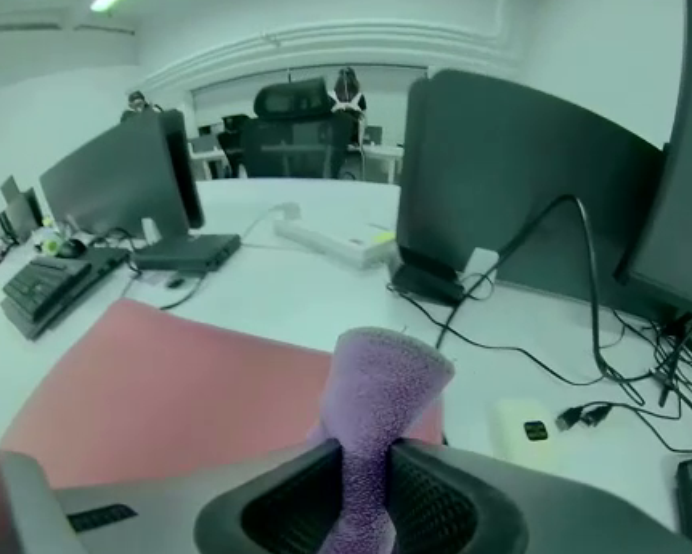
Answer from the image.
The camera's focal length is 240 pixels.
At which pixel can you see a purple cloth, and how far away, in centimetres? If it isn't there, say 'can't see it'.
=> (374, 395), 7 cm
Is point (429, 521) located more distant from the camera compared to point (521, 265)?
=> No.
